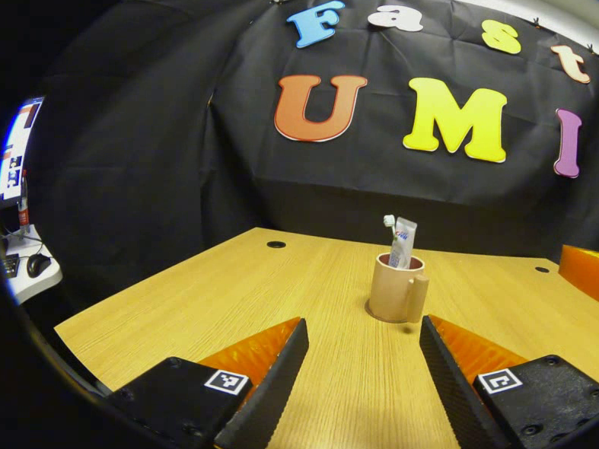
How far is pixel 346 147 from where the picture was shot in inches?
26.67

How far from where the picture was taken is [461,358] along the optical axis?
0.081 meters

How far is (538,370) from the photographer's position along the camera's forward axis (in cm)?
4.1

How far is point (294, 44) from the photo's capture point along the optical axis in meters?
0.685

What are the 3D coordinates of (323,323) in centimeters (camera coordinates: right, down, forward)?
(2.6, 15.4, 31.0)

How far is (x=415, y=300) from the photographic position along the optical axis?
27.3 cm

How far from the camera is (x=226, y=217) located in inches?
31.04

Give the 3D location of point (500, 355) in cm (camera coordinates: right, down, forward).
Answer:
(9.0, 7.6, 7.1)

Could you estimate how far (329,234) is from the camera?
750 mm

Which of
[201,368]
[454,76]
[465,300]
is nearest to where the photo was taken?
[201,368]

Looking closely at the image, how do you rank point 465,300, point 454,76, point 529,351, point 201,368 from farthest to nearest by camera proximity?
point 454,76, point 465,300, point 529,351, point 201,368

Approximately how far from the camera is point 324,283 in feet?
1.431

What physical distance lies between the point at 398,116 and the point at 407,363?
71.4cm

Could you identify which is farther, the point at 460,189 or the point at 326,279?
the point at 460,189

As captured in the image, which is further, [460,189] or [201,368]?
[460,189]

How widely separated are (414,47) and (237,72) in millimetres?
621

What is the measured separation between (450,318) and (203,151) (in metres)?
0.801

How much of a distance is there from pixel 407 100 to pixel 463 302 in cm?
66.3

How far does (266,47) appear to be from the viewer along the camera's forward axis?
67.1cm

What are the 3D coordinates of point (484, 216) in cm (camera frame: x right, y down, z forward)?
(54.7, -2.7, 57.5)

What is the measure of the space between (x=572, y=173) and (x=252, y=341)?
39.57 inches

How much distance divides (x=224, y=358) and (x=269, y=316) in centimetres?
23.1

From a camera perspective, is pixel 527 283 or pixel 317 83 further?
pixel 317 83
